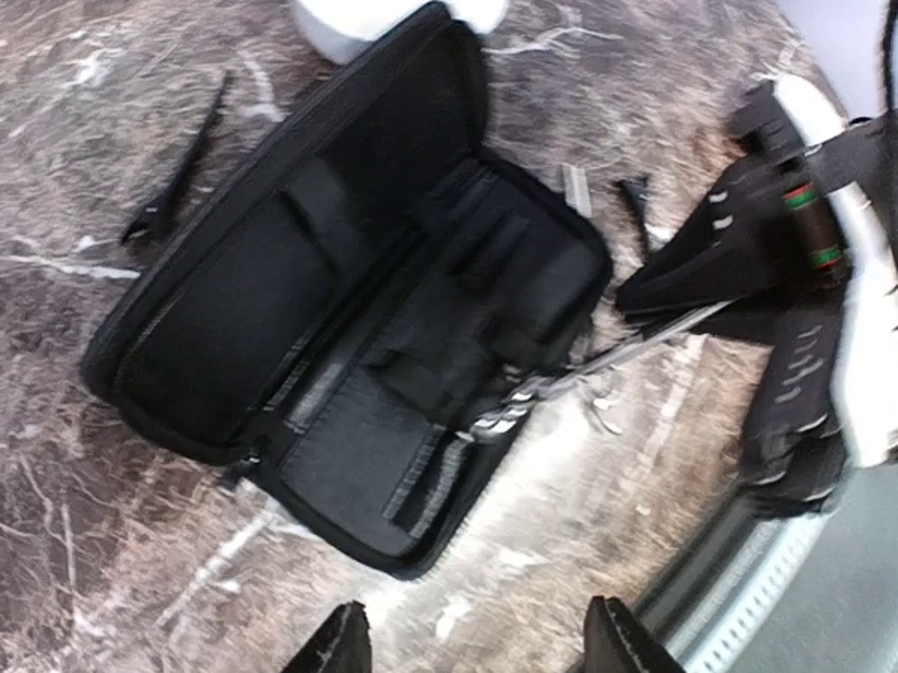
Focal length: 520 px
Q: Does the black clip at column 155, row 218 fall inside the right half of the frame?
A: No
Q: Pulling the black clip at column 155, row 218 to centre it in the picture: is the leading edge its right or left side?
A: Right
